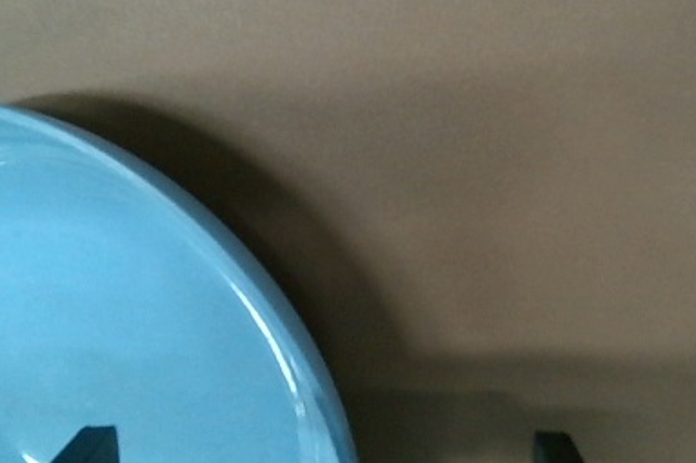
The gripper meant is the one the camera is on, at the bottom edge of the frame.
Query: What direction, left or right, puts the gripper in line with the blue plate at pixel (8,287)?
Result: left
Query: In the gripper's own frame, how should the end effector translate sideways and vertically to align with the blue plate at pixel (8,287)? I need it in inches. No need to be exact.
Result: 4 inches left; 1 inch up
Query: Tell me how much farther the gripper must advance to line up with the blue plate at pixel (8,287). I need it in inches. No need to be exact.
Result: 2 inches
